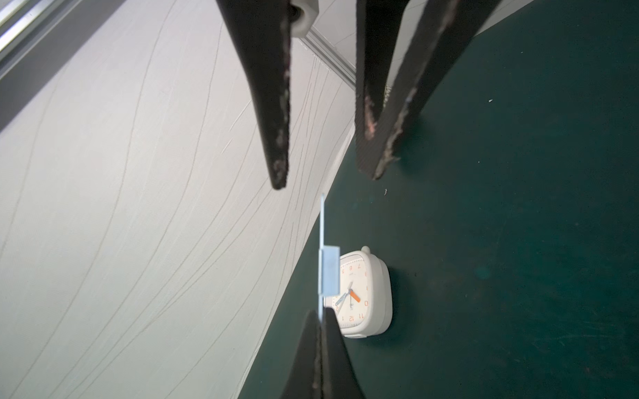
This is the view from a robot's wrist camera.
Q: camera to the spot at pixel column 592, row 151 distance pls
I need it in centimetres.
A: Around 18.9 cm.
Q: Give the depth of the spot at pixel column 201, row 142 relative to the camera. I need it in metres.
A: About 0.495 m from the camera.
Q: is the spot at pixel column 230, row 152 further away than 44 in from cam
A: No
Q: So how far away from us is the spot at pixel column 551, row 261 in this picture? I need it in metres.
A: It's roughly 0.181 m from the lens.
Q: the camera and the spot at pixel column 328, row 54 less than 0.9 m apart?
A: Yes
